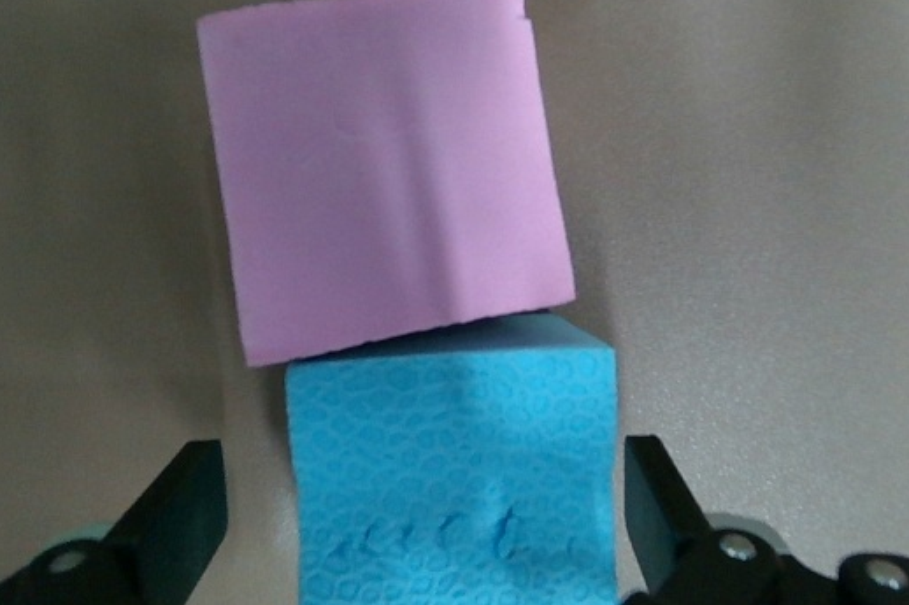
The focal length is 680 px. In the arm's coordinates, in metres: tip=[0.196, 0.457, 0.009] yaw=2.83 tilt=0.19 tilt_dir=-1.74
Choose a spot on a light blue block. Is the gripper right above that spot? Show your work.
Light blue block: pixel (453, 449)
Going straight down, the gripper lands at: (426, 449)
Gap right in the image ≈ 0.009 m
Gap up in the image ≈ 0.011 m
Image right, in the arm's axes = (cos(yaw), sin(yaw)) = (cos(2.83), sin(2.83)) = (-0.952, 0.307)
Image up, in the arm's axes = (-sin(yaw), cos(yaw)) = (-0.307, -0.952)
Move = gap right · image right + gap up · image up = 0.009 · (-0.952, 0.307) + 0.011 · (-0.307, -0.952) = (-0.012, -0.008) m
New position = tip + move = (0.196, 0.457) + (-0.012, -0.008) = (0.184, 0.449) m
Distance to move = √((-0.012)² + (-0.008)²) = 0.014 m
Lined up (within 0.02 m)? 0.014 < 0.02, so yes
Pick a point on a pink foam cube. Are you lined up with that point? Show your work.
Pink foam cube: pixel (379, 116)
Going straight down, the gripper lands at: (426, 449)
Gap right in the image ≈ -0.003 m
Gap up in the image ≈ 0.072 m
Image right, in the arm's axes = (cos(yaw), sin(yaw)) = (cos(2.83), sin(2.83)) = (-0.952, 0.307)
Image up, in the arm's axes = (-sin(yaw), cos(yaw)) = (-0.307, -0.952)
Move = gap right · image right + gap up · image up = -0.003 · (-0.952, 0.307) + 0.072 · (-0.307, -0.952) = (-0.019, -0.069) m
New position = tip + move = (0.196, 0.457) + (-0.019, -0.069) = (0.177, 0.388) m
Distance to move = √((-0.019)² + (-0.069)²) = 0.072 m
Lined up (within 0.02 m)? 0.072 ≥ 0.02, so no
